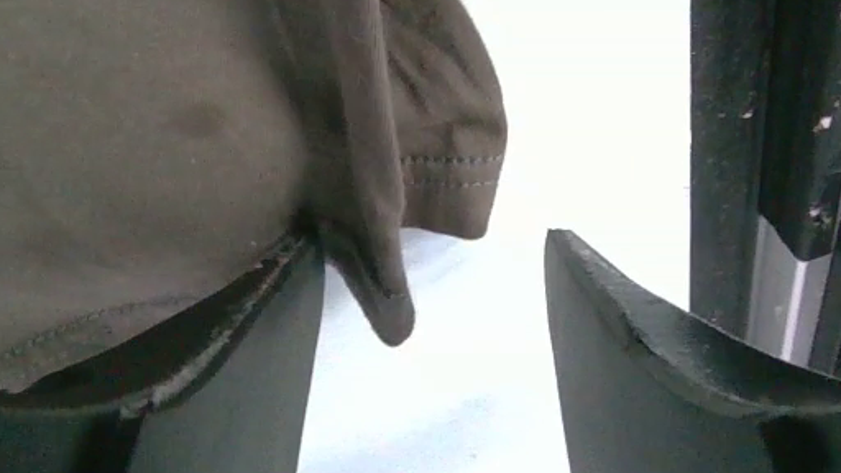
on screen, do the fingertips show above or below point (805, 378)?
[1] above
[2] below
1
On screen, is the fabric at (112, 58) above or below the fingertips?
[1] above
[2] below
1
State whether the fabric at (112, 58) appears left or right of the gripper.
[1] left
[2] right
1
